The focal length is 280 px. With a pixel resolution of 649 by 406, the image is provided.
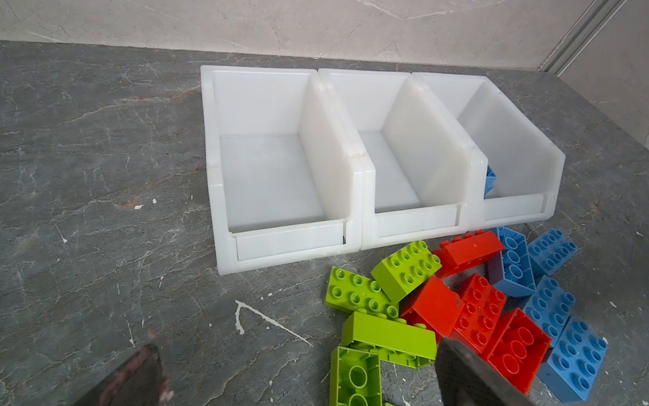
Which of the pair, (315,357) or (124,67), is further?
(124,67)

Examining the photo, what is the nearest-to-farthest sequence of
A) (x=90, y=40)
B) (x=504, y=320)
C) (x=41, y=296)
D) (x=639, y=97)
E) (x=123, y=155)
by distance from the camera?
(x=41, y=296), (x=504, y=320), (x=123, y=155), (x=90, y=40), (x=639, y=97)

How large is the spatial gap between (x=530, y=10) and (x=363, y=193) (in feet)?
2.03

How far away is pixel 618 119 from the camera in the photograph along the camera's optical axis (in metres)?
0.62

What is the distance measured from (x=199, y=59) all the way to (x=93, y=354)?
37.8 cm

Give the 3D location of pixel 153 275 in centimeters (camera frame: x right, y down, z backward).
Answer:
(-14.2, 5.6, -22.5)

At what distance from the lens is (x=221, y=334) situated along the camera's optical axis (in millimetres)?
213

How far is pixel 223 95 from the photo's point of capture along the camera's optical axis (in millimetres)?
291

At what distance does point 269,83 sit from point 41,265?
251 millimetres

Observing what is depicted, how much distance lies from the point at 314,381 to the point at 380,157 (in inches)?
9.96

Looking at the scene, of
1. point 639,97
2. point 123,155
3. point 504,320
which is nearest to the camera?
point 504,320

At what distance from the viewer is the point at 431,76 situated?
371 mm

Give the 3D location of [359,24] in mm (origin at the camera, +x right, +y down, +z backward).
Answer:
(61, -296, -508)

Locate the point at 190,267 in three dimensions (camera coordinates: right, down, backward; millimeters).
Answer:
(-116, 51, -236)

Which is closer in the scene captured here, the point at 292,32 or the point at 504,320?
the point at 504,320

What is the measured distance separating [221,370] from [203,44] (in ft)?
1.49

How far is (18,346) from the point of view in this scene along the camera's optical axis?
0.581 ft

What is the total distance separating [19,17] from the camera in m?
0.35

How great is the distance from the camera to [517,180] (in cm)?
35.7

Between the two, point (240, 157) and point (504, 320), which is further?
point (240, 157)

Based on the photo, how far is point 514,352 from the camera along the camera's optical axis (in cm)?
24.9

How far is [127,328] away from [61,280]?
0.07 metres

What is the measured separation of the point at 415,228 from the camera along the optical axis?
11.04 inches
